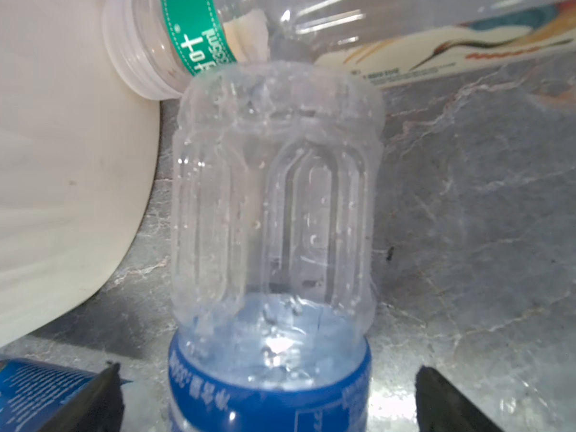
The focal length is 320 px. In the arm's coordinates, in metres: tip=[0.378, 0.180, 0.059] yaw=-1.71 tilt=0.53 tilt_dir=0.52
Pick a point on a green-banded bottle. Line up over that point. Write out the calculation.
Green-banded bottle: at (196, 9)
Where the gripper would land: (264, 385)
Gap right in the image ~ -0.022 m
Gap up in the image ~ 0.105 m
Image right, in the arm's axes = (cos(yaw), sin(yaw)) = (cos(-1.71), sin(-1.71)) = (-0.139, -0.990)
Image up, in the arm's axes = (-sin(yaw), cos(yaw)) = (0.990, -0.139)
Move = gap right * image right + gap up * image up = -0.022 * (-0.139, -0.990) + 0.105 * (0.990, -0.139) = (0.107, 0.007) m
Target = tip + move = (0.378, 0.180) + (0.107, 0.007) = (0.485, 0.187) m
Length of the move = sqrt(0.107**2 + 0.007**2) = 0.107 m
Already lined up (within 0.02 m)? 0.107 >= 0.02, so no
